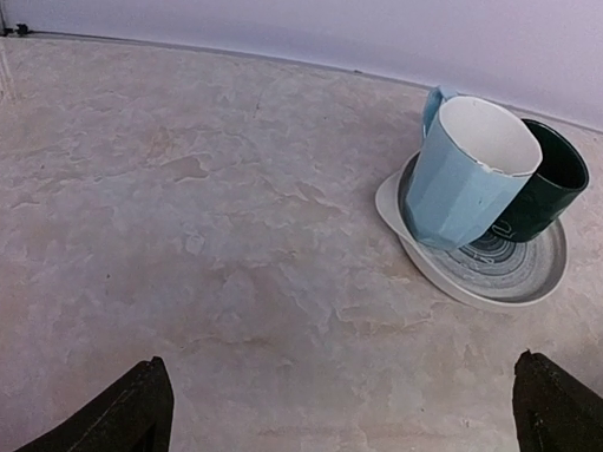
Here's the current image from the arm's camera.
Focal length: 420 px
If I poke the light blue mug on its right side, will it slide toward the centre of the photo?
yes
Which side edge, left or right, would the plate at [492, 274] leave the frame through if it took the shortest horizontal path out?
right
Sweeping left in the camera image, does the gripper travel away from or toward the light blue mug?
away from
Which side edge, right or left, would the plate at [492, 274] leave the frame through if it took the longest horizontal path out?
left
